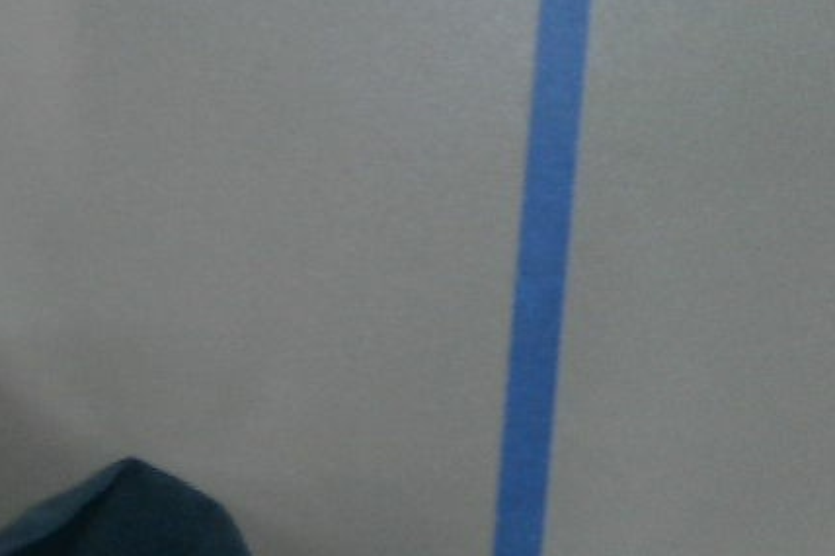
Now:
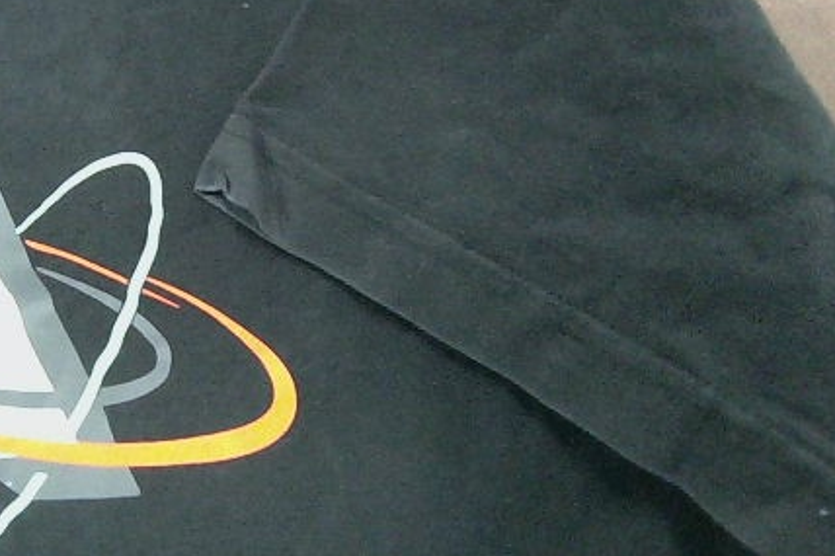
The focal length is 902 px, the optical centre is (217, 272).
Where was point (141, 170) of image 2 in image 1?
out of view
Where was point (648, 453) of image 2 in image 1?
out of view
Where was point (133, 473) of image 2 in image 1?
out of view
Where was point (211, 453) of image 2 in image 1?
out of view
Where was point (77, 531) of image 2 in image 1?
out of view
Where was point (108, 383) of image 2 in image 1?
out of view
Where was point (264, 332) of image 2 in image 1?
out of view
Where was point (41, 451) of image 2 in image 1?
out of view
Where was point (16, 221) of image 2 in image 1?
out of view
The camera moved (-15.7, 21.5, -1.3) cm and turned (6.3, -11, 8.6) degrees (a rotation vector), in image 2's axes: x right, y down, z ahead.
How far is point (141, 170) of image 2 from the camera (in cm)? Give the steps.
Match in image 1: out of view, so can't triangulate
Depth by eye: about 28.1 cm
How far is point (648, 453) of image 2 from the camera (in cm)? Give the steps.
Match in image 1: out of view, so can't triangulate
Depth by eye: about 21.7 cm
